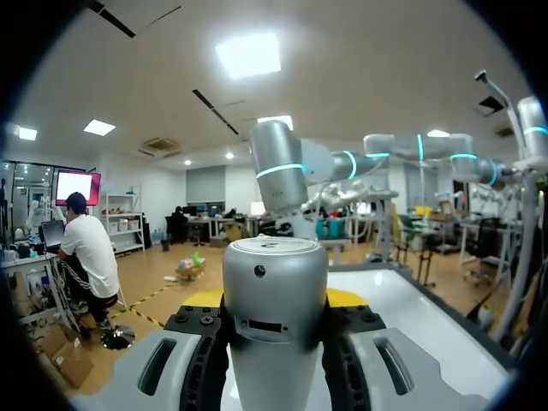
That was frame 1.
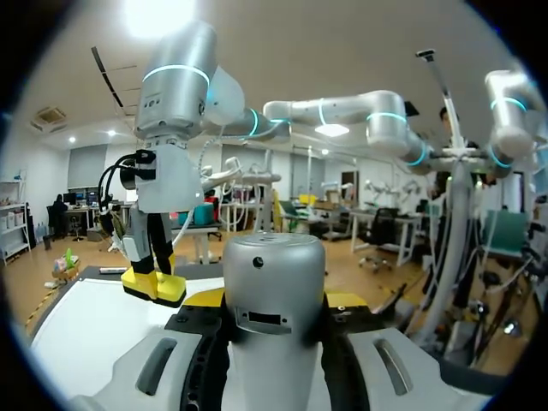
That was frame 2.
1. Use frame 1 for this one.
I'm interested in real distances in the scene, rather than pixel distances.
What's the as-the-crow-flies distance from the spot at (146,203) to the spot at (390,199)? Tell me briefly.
Best guess: 555 centimetres.
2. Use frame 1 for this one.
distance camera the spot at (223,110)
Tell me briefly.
Maybe 253 centimetres.
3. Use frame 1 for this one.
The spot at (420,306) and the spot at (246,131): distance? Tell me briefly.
Roughly 378 centimetres in a straight line.
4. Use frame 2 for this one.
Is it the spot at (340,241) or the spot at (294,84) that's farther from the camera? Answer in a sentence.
The spot at (340,241) sits farther back.
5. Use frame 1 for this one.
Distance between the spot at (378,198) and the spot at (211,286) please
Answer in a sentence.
It's about 242 centimetres.
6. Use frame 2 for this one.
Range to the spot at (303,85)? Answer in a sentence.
It's roughly 218 centimetres from the lens.
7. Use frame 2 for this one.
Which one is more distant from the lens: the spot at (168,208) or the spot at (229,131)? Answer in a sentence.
The spot at (229,131) is further away.
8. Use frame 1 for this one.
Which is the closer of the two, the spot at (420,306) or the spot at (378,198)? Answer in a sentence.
The spot at (420,306) is in front.
